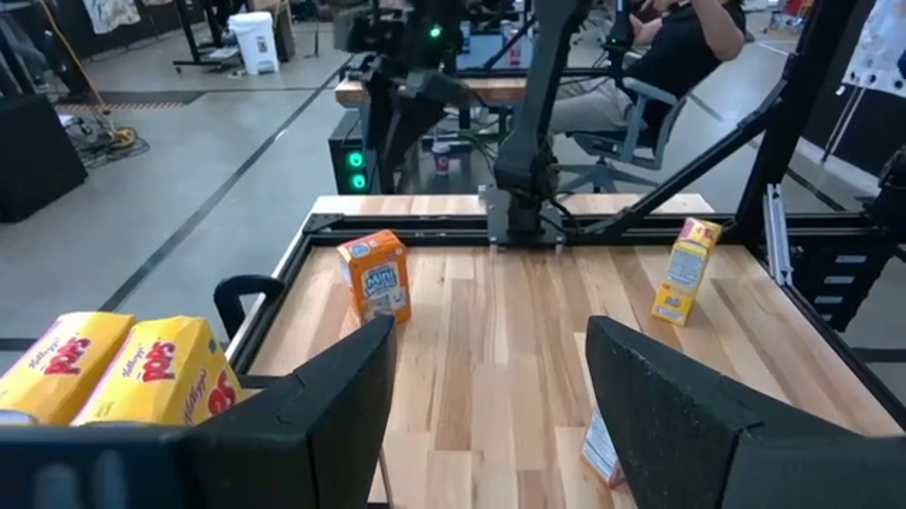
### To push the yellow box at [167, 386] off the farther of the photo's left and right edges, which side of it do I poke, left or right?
left

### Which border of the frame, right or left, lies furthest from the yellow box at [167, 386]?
right

